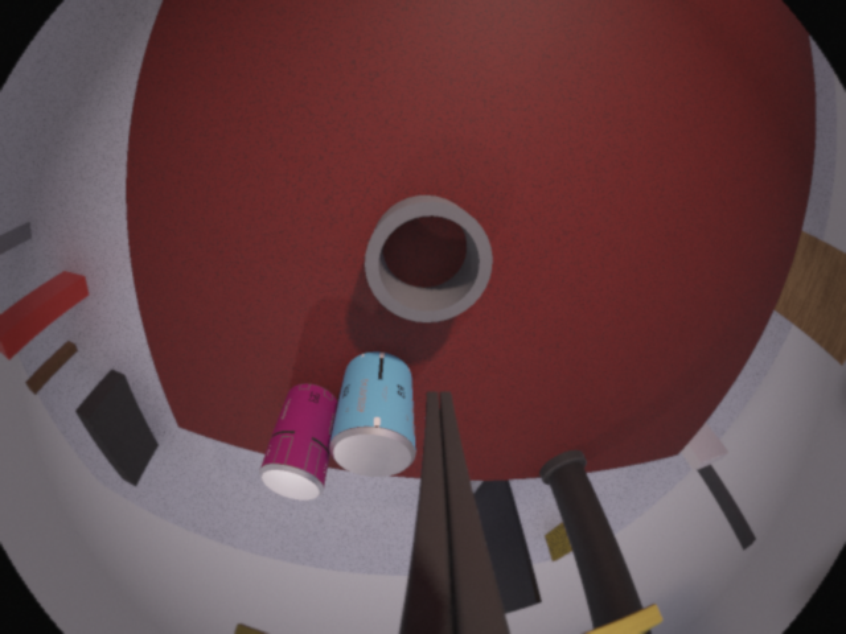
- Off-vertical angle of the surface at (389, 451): 90°
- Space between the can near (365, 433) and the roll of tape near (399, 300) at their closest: 6.8 centimetres
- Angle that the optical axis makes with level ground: 61°
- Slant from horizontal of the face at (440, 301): 89°
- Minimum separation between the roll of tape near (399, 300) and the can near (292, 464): 14.8 centimetres
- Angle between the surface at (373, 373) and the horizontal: 90°
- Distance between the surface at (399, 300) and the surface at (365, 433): 10.9 centimetres
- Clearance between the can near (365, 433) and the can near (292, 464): 2.4 centimetres
